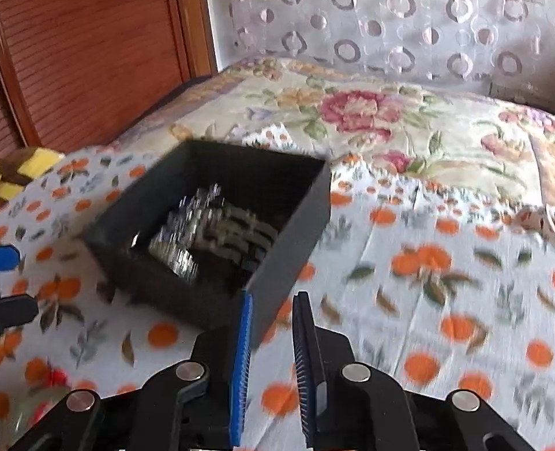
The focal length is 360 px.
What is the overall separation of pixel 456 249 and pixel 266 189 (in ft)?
0.492

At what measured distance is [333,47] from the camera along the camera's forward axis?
1.873 meters

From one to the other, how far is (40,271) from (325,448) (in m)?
0.291

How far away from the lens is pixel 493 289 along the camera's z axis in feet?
0.678

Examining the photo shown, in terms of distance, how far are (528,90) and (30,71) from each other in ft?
7.109

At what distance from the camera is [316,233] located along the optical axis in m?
0.247

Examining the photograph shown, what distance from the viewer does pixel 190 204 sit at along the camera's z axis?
10.24 inches

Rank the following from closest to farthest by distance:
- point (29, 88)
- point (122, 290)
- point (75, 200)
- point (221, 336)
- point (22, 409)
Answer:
point (221, 336) → point (22, 409) → point (122, 290) → point (75, 200) → point (29, 88)

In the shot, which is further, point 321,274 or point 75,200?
point 75,200

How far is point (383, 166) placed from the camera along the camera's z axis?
780 millimetres

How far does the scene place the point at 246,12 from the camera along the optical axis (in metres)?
1.927

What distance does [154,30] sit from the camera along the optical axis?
106.6 cm

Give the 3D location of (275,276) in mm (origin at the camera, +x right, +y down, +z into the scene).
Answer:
(-1, 28, 194)

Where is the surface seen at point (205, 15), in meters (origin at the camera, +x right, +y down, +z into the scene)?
(-0.463, -1.356, 1.986)

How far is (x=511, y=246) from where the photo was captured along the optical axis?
0.754ft

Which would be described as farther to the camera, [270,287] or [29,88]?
[29,88]

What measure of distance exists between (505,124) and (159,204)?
1.069 m

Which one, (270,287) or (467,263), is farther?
(467,263)

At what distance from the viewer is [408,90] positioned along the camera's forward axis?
3.665 ft

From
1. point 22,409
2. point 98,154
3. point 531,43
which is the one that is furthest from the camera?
point 531,43

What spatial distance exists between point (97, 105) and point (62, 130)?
0.153 metres

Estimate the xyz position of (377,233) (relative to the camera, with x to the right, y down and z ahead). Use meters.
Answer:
(0.075, 0.006, 0.258)

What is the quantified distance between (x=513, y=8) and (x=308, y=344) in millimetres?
2020
